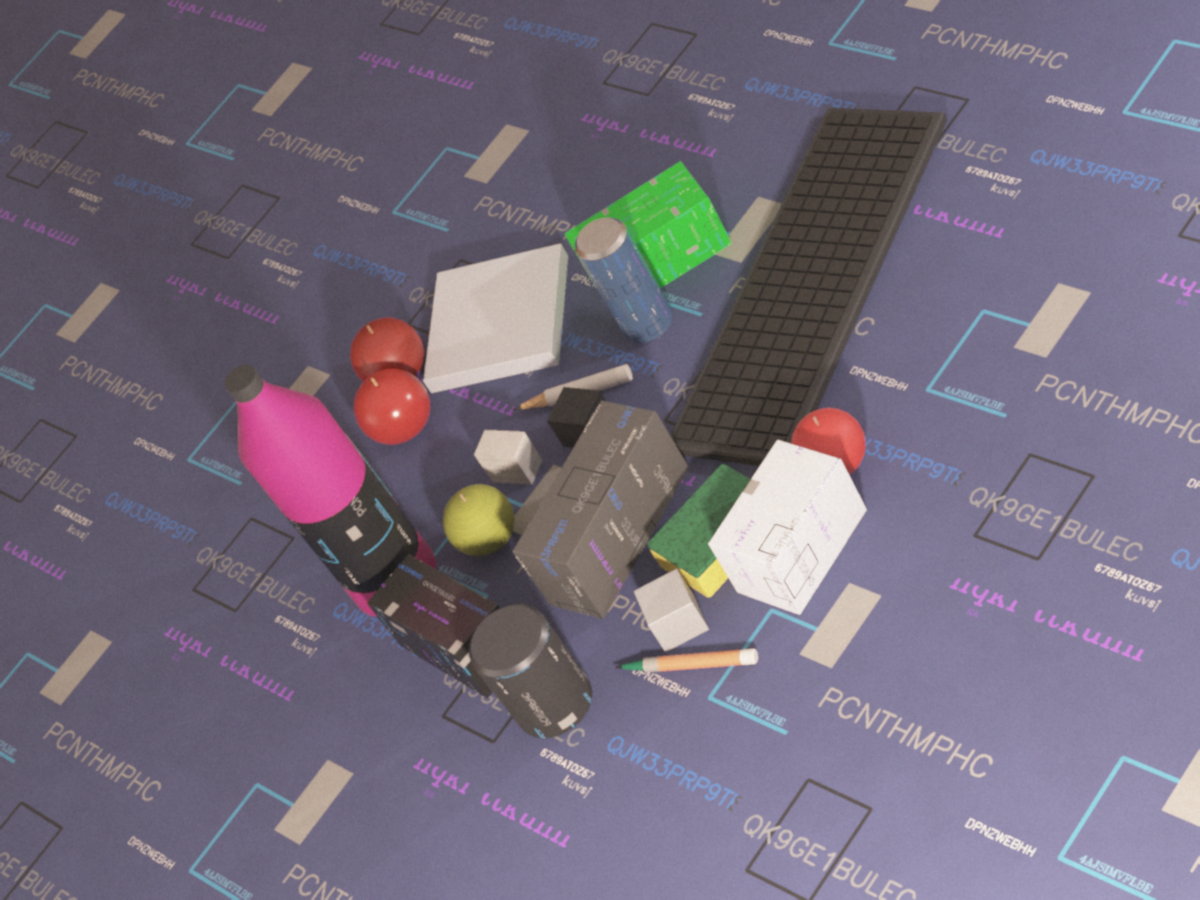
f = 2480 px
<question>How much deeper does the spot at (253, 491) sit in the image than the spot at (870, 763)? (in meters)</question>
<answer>0.48 m</answer>
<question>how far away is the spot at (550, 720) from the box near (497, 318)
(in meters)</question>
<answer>0.51 m</answer>
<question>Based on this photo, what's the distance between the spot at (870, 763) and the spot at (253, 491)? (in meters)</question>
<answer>0.78 m</answer>
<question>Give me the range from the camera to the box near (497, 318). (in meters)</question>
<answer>2.51 m</answer>
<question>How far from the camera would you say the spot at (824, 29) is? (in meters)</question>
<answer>2.62 m</answer>
